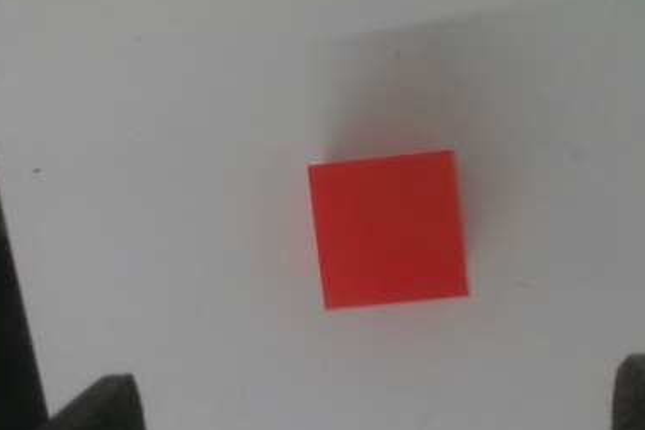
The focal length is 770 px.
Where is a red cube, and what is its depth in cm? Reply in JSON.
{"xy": [390, 230], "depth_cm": 25.3}
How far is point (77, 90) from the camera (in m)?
0.313
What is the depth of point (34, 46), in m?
0.314
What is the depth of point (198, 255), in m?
0.311
